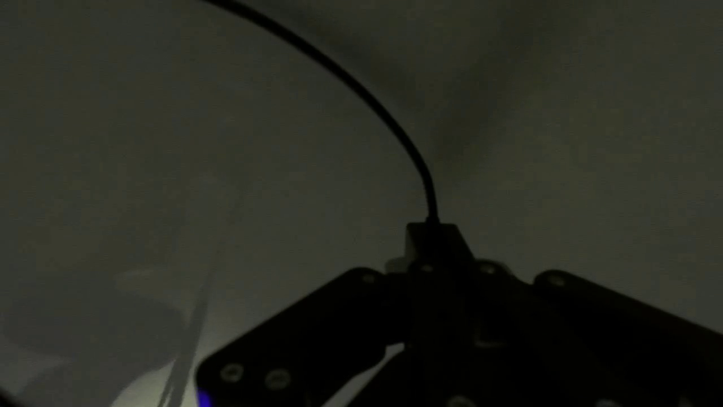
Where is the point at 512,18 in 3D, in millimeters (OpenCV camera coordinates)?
(53, -66, 147)

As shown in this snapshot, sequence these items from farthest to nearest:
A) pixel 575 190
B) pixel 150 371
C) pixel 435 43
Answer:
pixel 150 371, pixel 575 190, pixel 435 43

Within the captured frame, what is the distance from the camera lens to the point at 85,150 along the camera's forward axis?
0.510 ft

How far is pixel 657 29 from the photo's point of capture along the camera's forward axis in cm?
15.6

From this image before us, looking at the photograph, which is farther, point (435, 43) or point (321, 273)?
point (321, 273)

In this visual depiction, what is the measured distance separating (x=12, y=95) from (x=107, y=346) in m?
0.129

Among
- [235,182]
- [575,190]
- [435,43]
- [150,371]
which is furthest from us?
[150,371]

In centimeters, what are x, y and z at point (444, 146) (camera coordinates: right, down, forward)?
(3.3, -2.4, 17.2)

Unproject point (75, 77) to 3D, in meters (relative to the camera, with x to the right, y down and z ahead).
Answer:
(-0.099, -0.044, 0.142)

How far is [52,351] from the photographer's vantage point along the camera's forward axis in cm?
20.7

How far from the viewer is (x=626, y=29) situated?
155 mm

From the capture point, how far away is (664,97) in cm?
17.2

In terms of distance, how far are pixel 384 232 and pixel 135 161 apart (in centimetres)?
10.7

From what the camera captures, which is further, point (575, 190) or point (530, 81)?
point (575, 190)

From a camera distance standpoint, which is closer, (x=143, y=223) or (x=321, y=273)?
(x=143, y=223)

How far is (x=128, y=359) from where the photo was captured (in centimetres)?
21.7

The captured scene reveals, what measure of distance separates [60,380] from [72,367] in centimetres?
1.4

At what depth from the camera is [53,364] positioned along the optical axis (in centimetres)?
21.2

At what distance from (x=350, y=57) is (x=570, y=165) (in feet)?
0.360

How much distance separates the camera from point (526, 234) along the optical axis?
20.4 cm

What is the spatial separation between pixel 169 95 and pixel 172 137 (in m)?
0.016

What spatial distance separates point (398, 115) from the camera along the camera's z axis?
0.162 metres

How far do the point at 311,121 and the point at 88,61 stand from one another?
7.7 cm
